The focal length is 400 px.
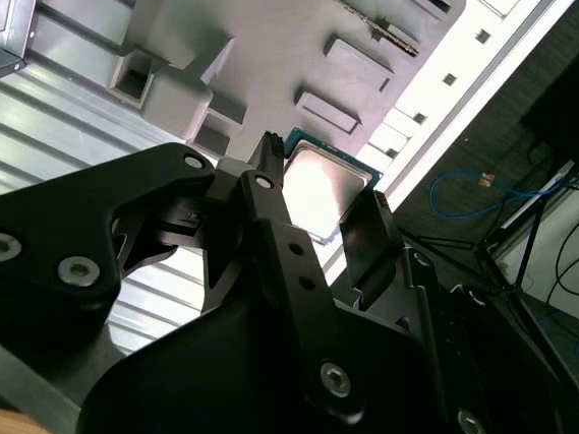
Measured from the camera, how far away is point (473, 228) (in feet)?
4.744

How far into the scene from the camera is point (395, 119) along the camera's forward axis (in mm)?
357

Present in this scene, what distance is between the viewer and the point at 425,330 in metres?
0.088

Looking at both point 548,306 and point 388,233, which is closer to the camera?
point 388,233

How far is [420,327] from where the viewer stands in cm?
9.0

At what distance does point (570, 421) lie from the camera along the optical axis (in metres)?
0.087

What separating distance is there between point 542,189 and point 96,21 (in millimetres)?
1149

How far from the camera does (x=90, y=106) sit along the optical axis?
350mm

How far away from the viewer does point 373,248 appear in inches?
5.22

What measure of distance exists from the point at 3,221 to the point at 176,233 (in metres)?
0.044

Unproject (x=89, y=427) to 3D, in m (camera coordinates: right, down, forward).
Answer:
(-0.026, 0.028, 0.053)

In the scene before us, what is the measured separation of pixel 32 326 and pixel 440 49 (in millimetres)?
344

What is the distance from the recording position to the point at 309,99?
0.330 meters

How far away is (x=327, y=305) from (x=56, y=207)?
5.4cm

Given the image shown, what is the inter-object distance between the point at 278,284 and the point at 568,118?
4.282 ft

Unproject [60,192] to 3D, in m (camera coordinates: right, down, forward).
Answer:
(-0.044, -0.005, 0.078)

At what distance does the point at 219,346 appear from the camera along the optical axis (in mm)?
69

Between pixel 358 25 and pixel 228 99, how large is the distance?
4.73 inches

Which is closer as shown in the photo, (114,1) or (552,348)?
(114,1)

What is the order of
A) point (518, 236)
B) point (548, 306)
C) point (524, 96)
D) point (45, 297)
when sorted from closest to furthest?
point (45, 297)
point (524, 96)
point (518, 236)
point (548, 306)

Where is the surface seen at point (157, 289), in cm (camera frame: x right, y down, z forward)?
(-15.4, 8.4, 47.0)

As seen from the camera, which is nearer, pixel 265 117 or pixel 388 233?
pixel 388 233

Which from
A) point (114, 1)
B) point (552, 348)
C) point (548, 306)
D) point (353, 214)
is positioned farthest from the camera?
point (548, 306)
